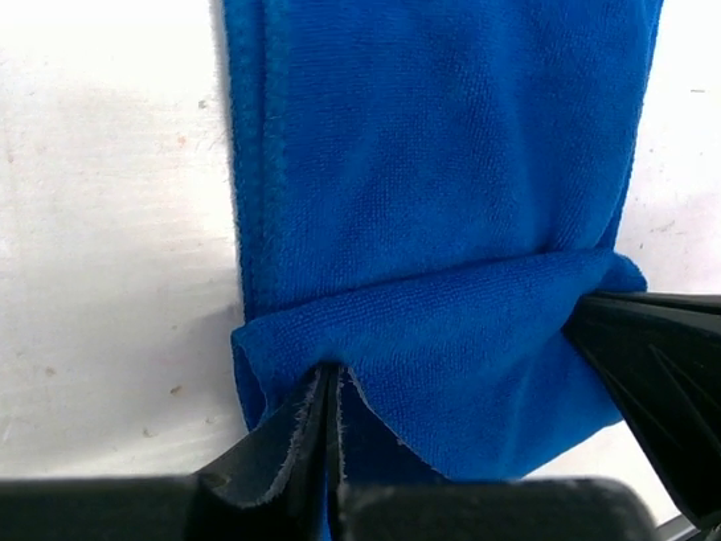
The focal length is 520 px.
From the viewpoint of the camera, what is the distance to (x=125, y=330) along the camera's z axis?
13.8cm

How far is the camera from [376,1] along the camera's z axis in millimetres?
136

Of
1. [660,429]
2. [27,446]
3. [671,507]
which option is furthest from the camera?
[671,507]

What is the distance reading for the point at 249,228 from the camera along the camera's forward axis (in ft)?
0.47

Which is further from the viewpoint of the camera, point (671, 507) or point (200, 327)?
point (671, 507)

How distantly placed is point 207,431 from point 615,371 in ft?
0.46

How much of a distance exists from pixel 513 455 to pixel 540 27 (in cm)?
15.2

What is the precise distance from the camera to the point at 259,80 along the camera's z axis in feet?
0.43

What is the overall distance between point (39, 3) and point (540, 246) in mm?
159

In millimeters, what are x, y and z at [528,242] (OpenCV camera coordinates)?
(59, -10, 180)

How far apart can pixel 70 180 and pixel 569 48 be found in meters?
0.15

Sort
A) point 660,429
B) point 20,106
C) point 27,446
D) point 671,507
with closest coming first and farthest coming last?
point 20,106 → point 27,446 → point 660,429 → point 671,507

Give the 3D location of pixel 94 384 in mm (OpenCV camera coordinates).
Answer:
(-73, 31, 139)

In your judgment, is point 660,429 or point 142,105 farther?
point 660,429

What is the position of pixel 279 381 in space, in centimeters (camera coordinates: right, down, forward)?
(-2.2, 3.0, 13.7)

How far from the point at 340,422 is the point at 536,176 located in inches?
4.59

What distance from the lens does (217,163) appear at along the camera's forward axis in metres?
0.14

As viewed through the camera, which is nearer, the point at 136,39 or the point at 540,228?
the point at 136,39

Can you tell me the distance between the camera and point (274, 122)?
0.439 ft

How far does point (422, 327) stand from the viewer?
15.6cm

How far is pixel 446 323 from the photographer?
15.9cm

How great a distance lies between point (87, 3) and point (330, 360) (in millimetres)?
102

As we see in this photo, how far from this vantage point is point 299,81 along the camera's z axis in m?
0.13
